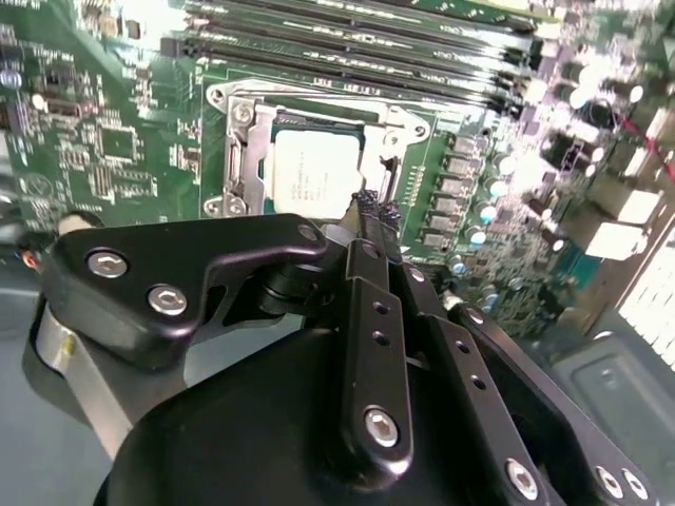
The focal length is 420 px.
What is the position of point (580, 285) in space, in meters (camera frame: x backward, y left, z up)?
(-0.236, -0.139, -0.019)

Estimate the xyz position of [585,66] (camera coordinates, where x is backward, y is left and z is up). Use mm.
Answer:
(-179, -108, 80)

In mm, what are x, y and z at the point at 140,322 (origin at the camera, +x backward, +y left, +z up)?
(-66, 31, -11)

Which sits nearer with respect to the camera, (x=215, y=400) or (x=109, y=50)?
(x=215, y=400)

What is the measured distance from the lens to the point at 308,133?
0.187m

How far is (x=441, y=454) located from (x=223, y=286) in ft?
0.180

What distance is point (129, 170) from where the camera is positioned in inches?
7.96

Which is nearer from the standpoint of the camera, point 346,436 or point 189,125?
point 346,436

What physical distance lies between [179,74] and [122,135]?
0.041 metres

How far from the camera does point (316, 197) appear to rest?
0.670ft

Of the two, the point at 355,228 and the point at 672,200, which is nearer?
the point at 355,228

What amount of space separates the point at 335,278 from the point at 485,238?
144mm

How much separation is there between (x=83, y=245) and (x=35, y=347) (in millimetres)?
24

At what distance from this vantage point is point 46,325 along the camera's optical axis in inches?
2.91

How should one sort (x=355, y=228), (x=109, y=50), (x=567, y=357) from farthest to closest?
1. (x=567, y=357)
2. (x=109, y=50)
3. (x=355, y=228)

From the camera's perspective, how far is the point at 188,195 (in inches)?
8.26

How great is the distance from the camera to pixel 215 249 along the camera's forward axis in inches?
3.50

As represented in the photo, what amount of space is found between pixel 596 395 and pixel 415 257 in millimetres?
108

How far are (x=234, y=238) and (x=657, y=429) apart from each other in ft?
0.614

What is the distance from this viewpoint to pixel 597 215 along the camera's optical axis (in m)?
0.202

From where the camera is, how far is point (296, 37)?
173 millimetres

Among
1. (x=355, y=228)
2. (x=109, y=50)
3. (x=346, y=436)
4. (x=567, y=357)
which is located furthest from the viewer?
(x=567, y=357)

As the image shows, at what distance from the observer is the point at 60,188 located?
0.206 m
